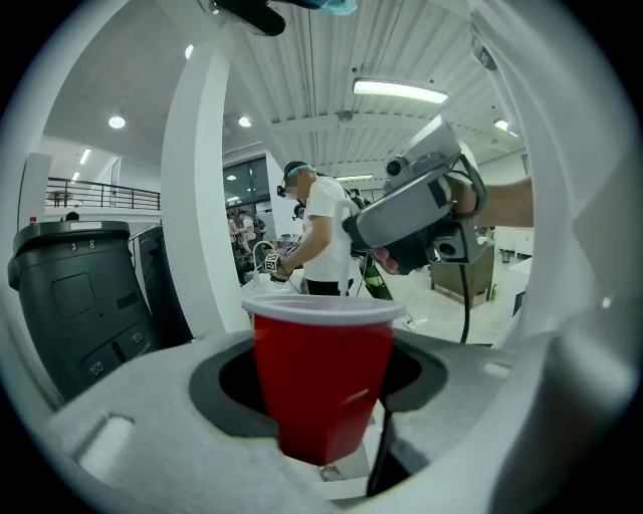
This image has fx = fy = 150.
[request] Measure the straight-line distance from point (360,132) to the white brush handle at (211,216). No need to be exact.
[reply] No white brush handle in this image
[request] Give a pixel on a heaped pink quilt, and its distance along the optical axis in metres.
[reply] Can't see any heaped pink quilt
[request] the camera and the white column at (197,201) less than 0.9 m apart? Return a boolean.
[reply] True
